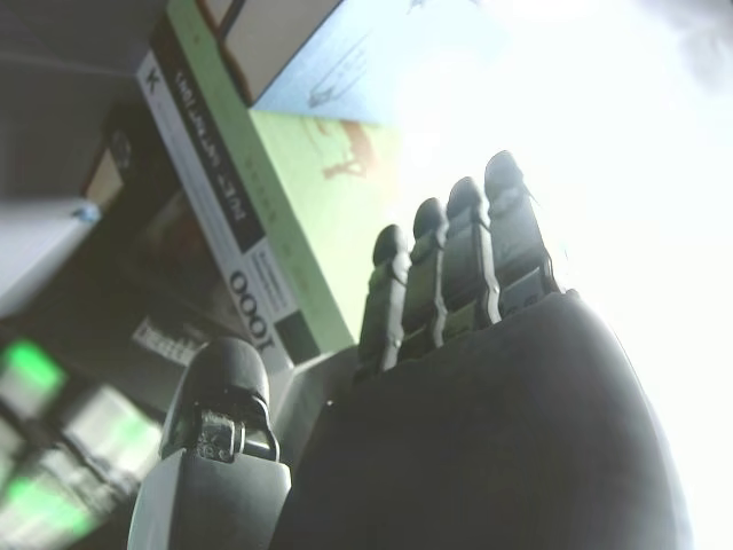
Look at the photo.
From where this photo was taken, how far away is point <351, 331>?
6.5 in, roughly.

